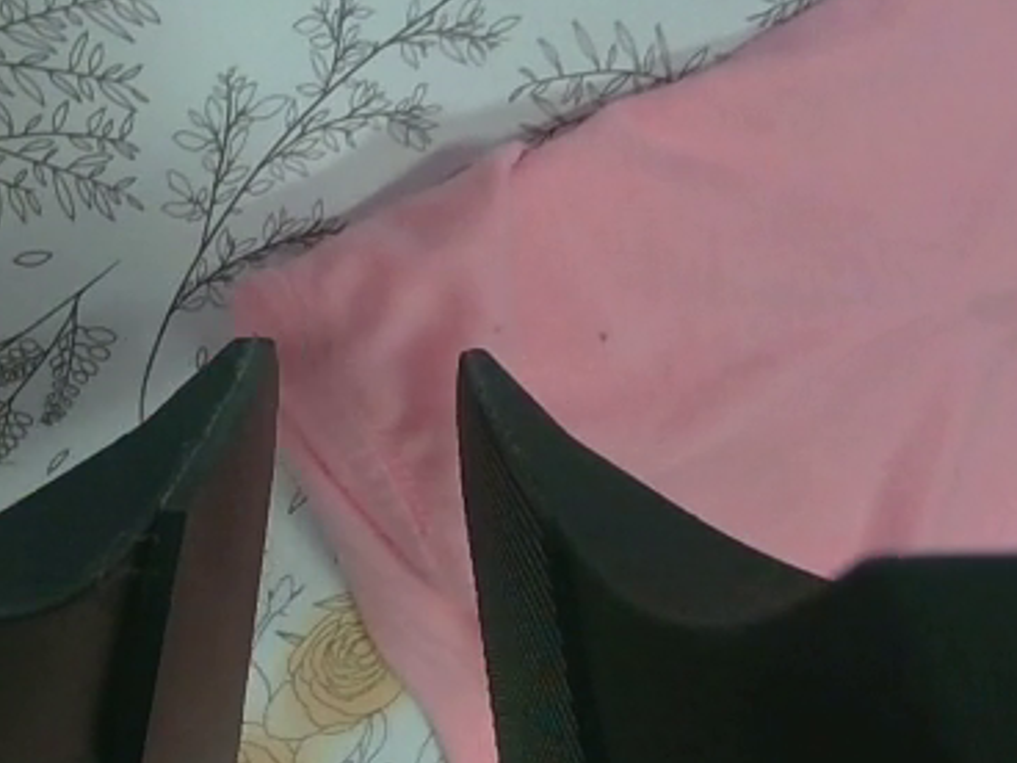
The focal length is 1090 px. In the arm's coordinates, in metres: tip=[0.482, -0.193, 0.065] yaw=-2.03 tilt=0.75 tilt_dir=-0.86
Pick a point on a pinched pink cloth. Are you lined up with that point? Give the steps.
Pinched pink cloth: at (916, 280)
Where the gripper would land if lowered vertically: (296, 312)
Gap right in the picture ≈ 0.142 m
Gap up in the picture ≈ -0.008 m, after correcting for the viewing angle (in raw pixels, the point is above the landing spot)
Picture right, in the arm's axes = (cos(yaw), sin(yaw)) = (cos(-2.03), sin(-2.03)) = (-0.443, -0.896)
Picture up, in the arm's axes = (-sin(yaw), cos(yaw)) = (0.896, -0.443)
Move = gap right × picture right + gap up × picture up = 0.142 × (-0.443, -0.896) + (-0.008) × (0.896, -0.443) = (-0.070, -0.124) m
New position = tip + move = (0.482, -0.193) + (-0.070, -0.124) = (0.412, -0.317) m
Distance to move = √((-0.070)² + (-0.124)²) = 0.142 m
Lined up (within 0.02 m)? 0.142 ≥ 0.02, so no
